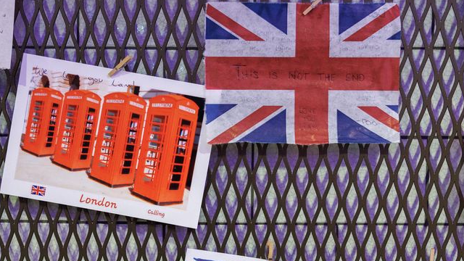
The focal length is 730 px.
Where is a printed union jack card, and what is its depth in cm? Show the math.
Position in the image: (303, 73)
Edge pixels: (206, 71), (399, 73)
Apparent size = √((399 - 206)² + (73 - 71)²) = 193 px
True size ≈ 14.9 cm
Distance from the camera = focal length × true size / apparent size = 730 × 14.9 / 193 = 56.4 cm
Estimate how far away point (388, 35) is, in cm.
56.5
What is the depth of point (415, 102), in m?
0.57
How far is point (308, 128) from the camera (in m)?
0.57
